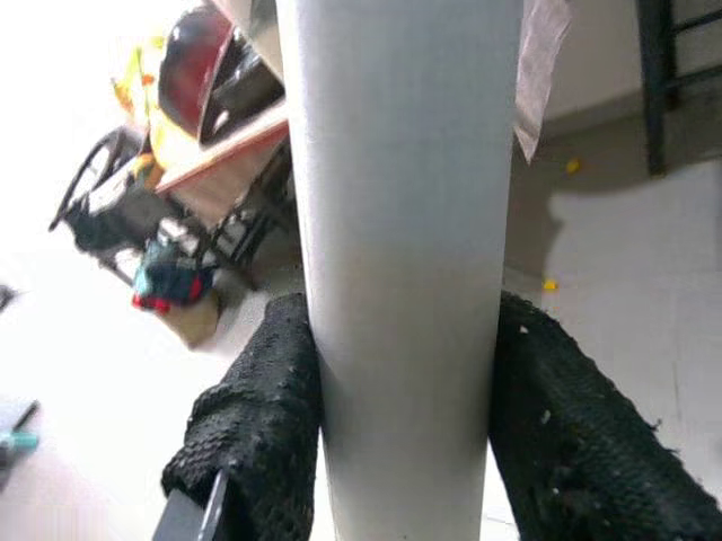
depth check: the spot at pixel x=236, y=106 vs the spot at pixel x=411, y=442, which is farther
The spot at pixel x=236, y=106.

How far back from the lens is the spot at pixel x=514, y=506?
7.5 centimeters.

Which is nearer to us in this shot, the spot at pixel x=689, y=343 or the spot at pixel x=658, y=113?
The spot at pixel x=689, y=343.

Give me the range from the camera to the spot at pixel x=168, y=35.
91.6 centimeters.

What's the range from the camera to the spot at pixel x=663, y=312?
92.1 centimeters.

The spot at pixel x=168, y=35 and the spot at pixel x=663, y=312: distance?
113.2 centimeters.

